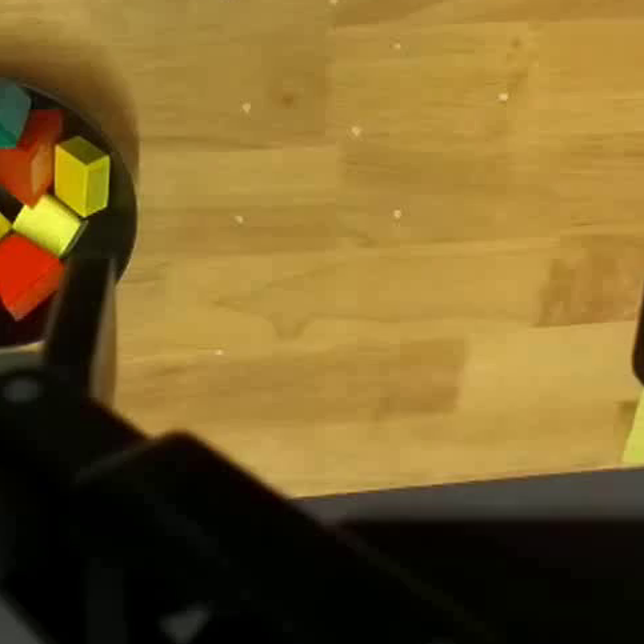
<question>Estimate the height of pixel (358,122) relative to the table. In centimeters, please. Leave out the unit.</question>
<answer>0.0</answer>
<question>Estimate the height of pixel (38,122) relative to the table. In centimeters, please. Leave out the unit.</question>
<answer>2.3</answer>
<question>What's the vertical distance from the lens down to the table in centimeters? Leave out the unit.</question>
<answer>53.9</answer>
